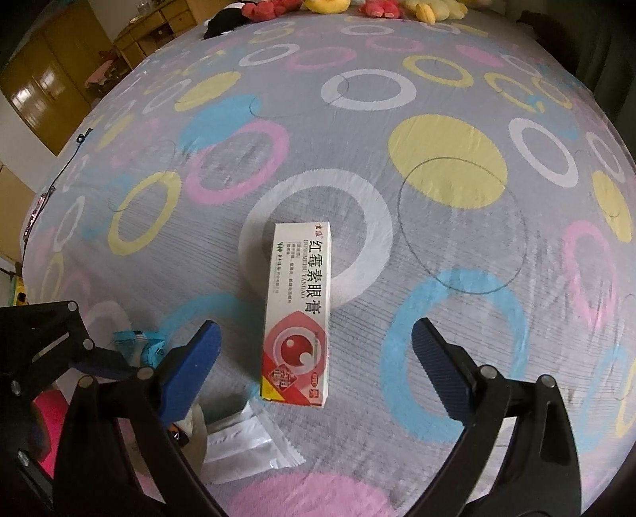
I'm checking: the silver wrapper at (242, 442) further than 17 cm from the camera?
No.
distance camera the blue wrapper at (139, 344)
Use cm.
13.4 cm.
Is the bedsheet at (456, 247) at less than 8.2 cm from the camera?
No.
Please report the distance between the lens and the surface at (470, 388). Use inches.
2.4 in.
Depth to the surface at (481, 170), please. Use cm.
16.3 cm.
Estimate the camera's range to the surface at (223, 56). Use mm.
359 mm.
